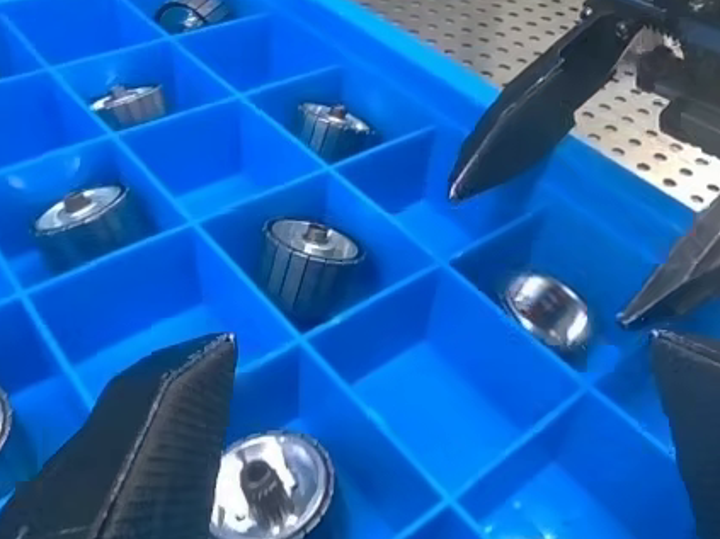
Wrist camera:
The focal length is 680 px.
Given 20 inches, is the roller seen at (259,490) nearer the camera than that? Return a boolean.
True
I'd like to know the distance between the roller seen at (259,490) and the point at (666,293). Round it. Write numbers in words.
Four inches
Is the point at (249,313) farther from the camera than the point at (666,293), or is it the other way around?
The point at (249,313)
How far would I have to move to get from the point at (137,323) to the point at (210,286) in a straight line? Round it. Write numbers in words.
One inch
